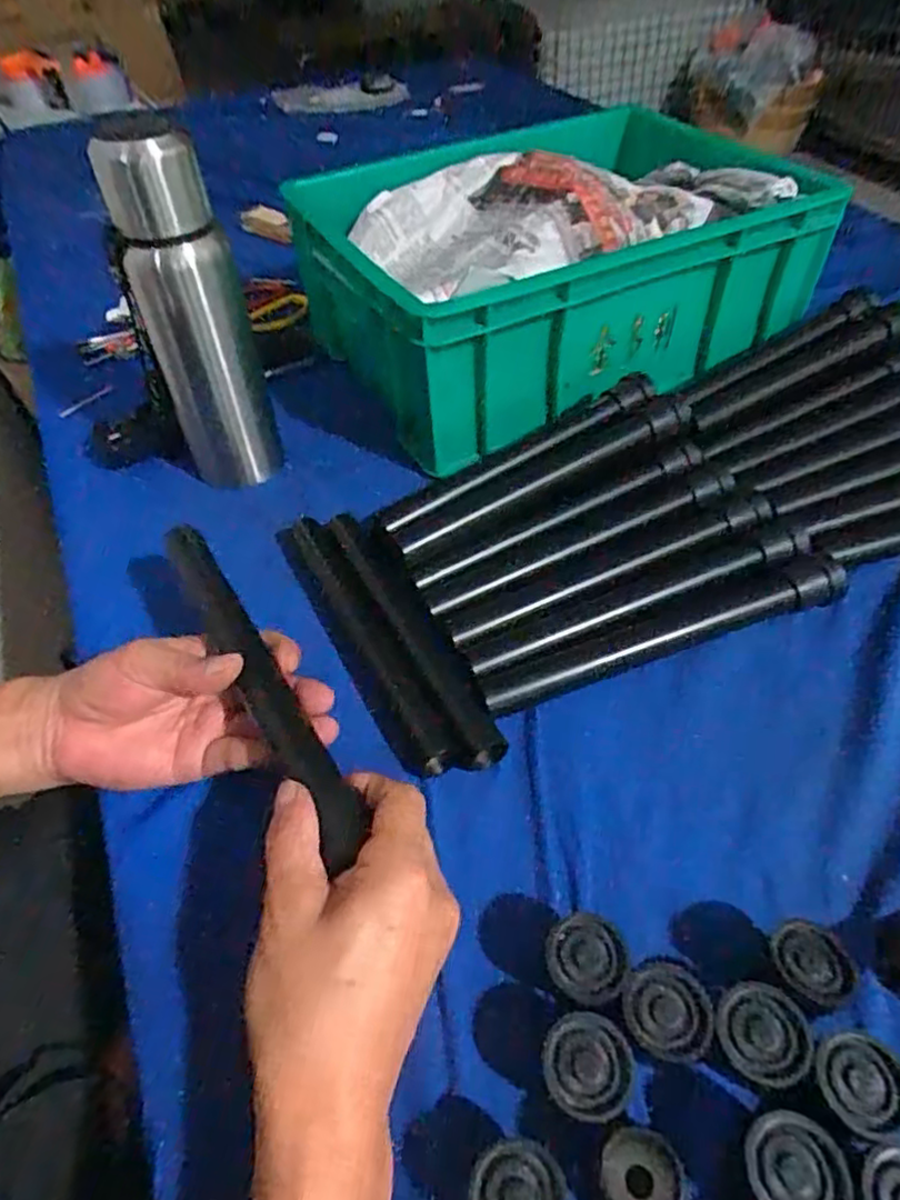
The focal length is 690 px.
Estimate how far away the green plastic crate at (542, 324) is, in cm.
63.3
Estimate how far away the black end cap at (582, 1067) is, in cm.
28.4
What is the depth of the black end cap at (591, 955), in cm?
31.0
